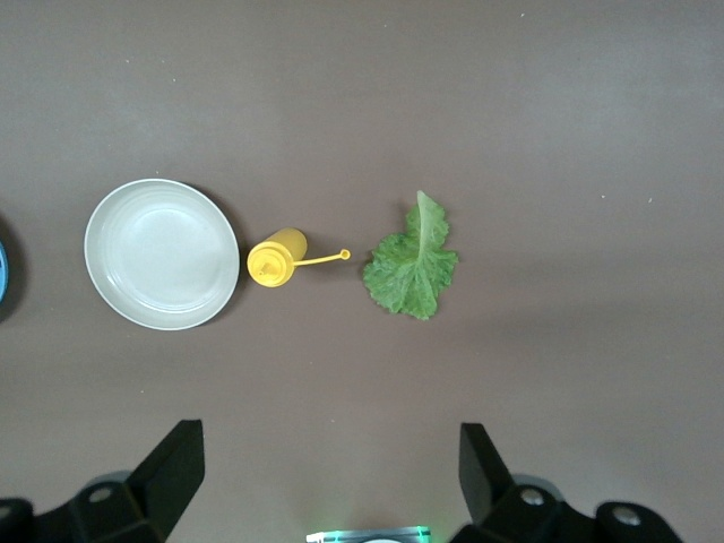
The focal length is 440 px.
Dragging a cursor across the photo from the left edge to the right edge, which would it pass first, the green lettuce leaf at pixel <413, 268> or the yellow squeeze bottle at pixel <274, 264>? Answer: The yellow squeeze bottle.
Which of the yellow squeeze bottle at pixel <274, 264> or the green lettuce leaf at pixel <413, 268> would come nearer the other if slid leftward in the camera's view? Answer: The green lettuce leaf.
